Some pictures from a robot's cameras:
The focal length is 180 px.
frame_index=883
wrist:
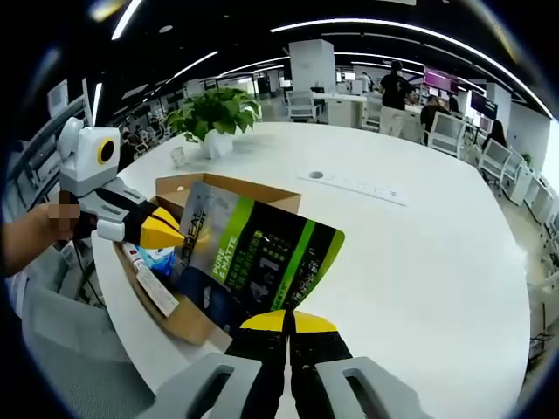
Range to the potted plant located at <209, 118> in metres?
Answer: 0.533 m.
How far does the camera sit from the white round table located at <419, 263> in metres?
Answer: 0.258 m.
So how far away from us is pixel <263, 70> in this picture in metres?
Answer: 4.340 m.
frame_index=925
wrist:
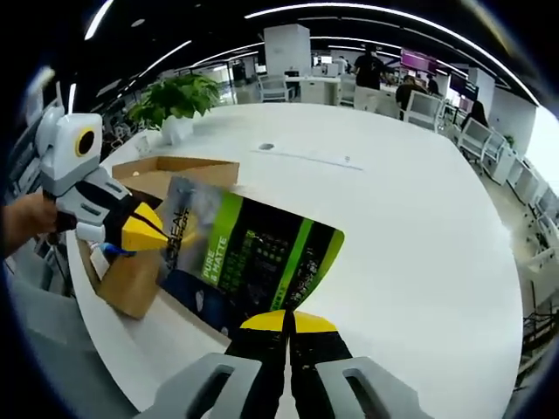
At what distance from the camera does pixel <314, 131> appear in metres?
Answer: 0.516 m.
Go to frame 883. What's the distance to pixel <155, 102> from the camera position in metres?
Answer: 3.755 m.
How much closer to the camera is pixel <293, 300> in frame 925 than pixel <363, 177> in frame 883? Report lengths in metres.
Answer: 0.353 m.
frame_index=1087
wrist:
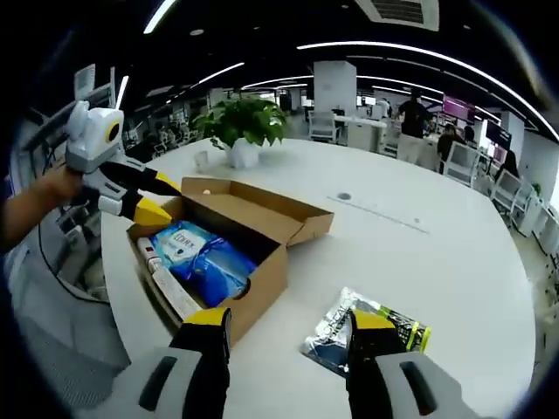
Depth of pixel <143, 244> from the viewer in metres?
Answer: 0.273 m.
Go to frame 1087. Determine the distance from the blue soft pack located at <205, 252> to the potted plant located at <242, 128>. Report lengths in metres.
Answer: 0.503 m.
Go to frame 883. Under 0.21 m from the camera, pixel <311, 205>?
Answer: No.
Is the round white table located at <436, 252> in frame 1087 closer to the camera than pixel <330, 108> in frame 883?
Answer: Yes.
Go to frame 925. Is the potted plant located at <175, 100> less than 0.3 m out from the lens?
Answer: No.
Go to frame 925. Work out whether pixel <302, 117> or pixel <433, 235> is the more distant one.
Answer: Pixel <302, 117>.
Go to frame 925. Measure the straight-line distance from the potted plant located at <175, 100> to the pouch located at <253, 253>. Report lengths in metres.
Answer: 0.679 m.
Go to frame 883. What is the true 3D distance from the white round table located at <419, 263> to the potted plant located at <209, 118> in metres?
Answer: 0.729 m.
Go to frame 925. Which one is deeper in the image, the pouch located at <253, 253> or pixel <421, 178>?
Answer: Pixel <421, 178>.
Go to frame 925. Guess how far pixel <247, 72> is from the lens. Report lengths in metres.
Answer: 4.008 m.
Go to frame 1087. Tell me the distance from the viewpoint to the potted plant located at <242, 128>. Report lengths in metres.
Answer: 0.580 m.
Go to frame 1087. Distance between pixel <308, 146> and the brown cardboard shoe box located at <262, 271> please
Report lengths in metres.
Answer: 0.936 m.
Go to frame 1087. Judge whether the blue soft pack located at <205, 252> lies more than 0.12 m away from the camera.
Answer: Yes.
